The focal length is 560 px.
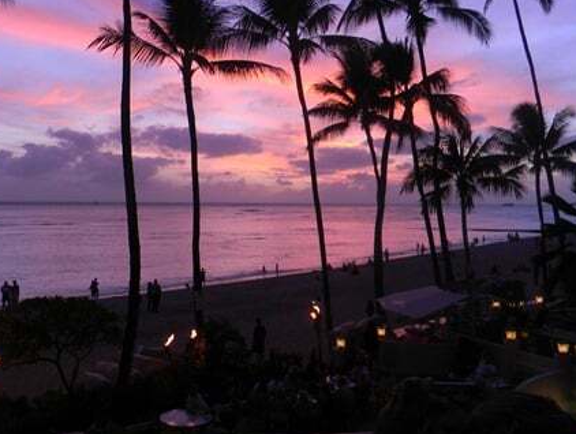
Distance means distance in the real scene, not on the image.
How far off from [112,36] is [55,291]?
33.9 m

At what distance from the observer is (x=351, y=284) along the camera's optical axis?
41.7 metres

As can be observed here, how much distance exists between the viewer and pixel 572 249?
306 inches

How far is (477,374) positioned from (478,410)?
465 inches

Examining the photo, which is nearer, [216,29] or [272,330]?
[216,29]

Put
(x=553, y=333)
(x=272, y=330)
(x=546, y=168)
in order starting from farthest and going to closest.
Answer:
(x=546, y=168), (x=272, y=330), (x=553, y=333)

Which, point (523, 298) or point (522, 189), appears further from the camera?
point (522, 189)

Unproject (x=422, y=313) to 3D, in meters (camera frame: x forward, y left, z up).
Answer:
(15.88, -3.69, -2.64)

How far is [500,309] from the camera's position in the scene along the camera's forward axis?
1925 centimetres

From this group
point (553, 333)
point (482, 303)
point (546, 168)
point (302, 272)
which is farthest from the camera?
point (302, 272)

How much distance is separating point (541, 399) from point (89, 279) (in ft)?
174

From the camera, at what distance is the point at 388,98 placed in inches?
1023

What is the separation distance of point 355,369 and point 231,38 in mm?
12394

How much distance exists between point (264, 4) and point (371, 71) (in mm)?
6774

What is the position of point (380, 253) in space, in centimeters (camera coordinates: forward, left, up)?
(2563, -411, -160)

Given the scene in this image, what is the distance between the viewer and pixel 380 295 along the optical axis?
24.4 meters

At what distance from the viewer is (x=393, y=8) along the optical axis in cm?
2799

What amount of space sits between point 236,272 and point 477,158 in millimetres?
27635

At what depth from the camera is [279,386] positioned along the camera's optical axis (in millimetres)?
10930

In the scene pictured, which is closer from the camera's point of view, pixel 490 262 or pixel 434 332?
pixel 434 332

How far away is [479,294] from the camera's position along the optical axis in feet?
72.9

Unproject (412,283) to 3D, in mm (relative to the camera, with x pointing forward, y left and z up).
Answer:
(41814, -9044, -4784)

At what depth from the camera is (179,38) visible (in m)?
16.3
